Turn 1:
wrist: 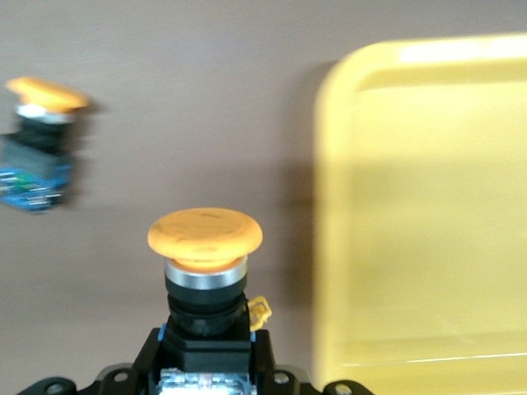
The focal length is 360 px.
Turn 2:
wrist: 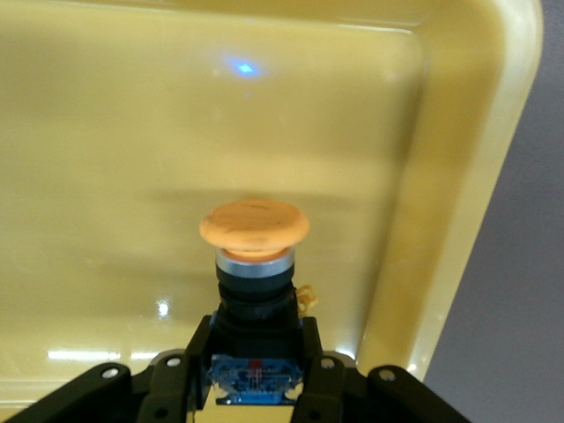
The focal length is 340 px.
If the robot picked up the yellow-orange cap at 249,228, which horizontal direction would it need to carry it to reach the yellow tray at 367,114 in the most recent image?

Right

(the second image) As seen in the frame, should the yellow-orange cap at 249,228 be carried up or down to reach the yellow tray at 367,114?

Up

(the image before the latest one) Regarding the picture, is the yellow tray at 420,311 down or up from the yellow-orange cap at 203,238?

Down

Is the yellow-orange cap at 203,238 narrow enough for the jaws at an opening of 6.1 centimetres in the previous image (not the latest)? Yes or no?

Yes

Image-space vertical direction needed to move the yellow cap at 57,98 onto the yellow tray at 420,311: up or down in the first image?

Down

